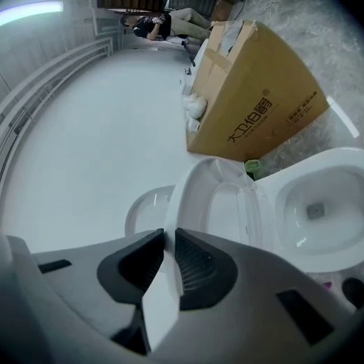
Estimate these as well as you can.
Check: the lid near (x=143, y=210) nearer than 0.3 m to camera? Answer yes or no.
No
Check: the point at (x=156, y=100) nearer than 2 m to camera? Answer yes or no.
Yes
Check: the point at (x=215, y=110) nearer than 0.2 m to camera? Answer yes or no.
No
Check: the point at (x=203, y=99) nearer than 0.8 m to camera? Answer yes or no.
Yes
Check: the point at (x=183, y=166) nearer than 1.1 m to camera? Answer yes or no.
Yes
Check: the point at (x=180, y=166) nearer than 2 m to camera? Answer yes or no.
Yes
